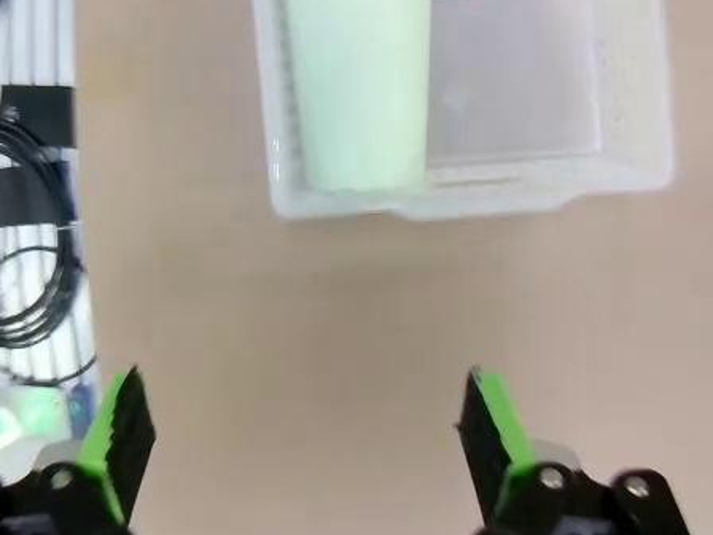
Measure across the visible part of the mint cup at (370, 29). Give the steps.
Real size ≈ 7.1 cm
Opposite edges: (288, 29), (430, 29)
Size in the image = 430 - 288 = 142 px
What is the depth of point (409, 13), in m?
0.269
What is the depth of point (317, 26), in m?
0.266
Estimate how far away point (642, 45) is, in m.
0.324
